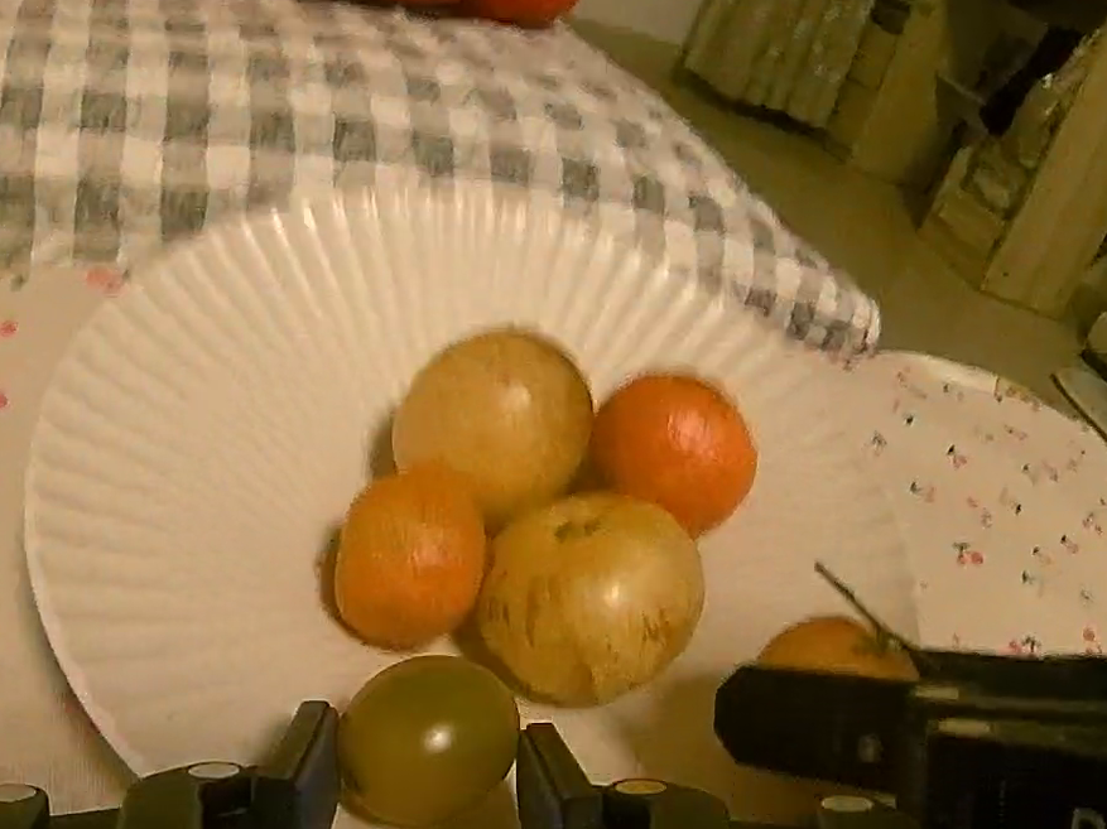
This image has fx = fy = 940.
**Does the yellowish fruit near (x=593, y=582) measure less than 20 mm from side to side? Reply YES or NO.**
NO.

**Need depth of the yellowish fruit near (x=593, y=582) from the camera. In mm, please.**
197 mm.

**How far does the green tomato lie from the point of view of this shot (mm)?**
148 mm.

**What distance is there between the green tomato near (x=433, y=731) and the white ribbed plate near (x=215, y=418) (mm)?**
113 mm.

